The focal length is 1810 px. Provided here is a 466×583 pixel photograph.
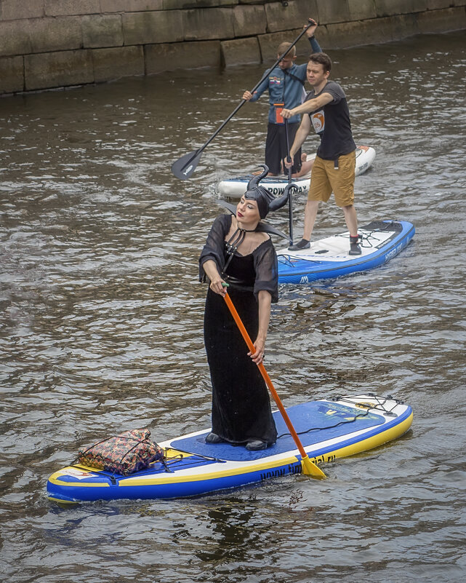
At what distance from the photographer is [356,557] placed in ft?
30.3

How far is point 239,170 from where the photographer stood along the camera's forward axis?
918 inches

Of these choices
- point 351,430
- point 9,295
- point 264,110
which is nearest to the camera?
point 351,430

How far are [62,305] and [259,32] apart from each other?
21471 millimetres

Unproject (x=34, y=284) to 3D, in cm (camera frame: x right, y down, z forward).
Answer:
(-184, -7, 1680)

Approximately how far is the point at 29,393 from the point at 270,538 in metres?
3.59

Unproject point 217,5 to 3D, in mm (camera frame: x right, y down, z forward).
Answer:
(-314, -5604, 35469)

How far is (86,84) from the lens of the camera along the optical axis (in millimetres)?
33156

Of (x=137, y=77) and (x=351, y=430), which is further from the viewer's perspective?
(x=137, y=77)

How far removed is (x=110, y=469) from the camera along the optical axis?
33.5 feet

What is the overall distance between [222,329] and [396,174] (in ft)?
42.0

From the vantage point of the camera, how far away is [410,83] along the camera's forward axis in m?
31.9

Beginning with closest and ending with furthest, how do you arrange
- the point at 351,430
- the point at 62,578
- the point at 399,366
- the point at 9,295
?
the point at 62,578 → the point at 351,430 → the point at 399,366 → the point at 9,295

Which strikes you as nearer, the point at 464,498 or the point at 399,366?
the point at 464,498

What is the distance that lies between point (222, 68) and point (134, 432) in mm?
25593

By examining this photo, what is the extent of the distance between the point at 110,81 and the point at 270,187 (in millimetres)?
12815

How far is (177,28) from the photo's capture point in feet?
114

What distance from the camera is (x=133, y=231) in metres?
19.5

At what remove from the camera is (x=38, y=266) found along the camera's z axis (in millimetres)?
17625

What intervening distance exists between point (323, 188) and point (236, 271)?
7.06 metres

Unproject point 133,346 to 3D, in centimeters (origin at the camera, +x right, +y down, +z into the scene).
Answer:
(-78, 44, 1425)

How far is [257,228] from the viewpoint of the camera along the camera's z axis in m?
10.3

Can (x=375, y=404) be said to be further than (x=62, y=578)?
Yes
